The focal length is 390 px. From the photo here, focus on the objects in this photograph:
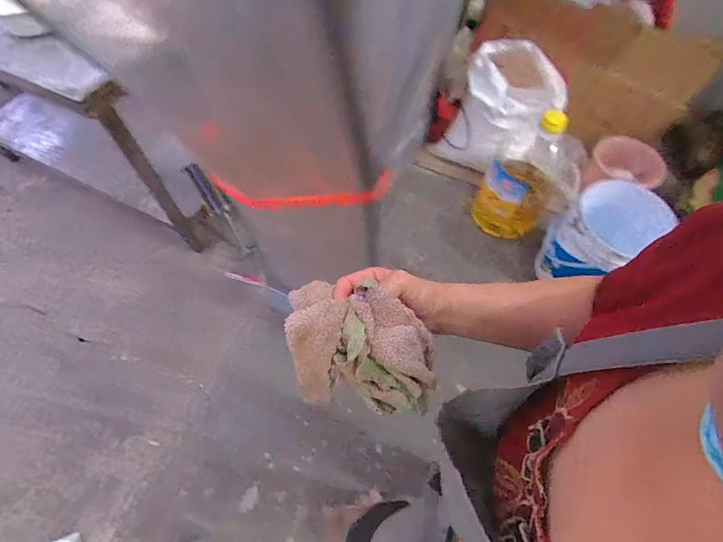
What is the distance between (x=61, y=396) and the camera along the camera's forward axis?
4.126 feet

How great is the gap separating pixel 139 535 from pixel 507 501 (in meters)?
1.208

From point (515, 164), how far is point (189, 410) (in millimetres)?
1441

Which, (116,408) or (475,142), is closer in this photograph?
(116,408)

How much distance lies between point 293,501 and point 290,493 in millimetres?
22

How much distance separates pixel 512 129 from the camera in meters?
1.462

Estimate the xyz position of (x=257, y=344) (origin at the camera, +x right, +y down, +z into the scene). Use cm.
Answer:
(-36.5, 26.0, 136.1)

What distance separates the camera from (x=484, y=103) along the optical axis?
137.0 centimetres

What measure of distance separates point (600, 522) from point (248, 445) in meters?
1.168

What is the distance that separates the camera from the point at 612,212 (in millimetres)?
1238

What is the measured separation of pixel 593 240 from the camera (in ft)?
3.930

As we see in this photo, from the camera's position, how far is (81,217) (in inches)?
58.52

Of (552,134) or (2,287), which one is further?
(2,287)

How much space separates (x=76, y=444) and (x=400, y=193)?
140.1 cm

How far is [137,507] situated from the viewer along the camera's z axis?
1091 millimetres

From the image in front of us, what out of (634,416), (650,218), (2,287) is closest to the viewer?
(634,416)

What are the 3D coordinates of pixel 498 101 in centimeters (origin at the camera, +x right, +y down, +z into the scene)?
(48.1, -59.7, 135.9)

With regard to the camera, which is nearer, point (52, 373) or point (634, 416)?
point (634, 416)

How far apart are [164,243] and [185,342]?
38.6 centimetres

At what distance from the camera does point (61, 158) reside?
1.492 meters

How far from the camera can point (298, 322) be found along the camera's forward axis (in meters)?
0.355

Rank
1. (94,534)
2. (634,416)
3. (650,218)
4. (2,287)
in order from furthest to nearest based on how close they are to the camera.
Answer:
(2,287), (650,218), (94,534), (634,416)

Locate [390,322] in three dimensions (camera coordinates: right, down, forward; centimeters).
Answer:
(2.7, 4.8, 36.1)
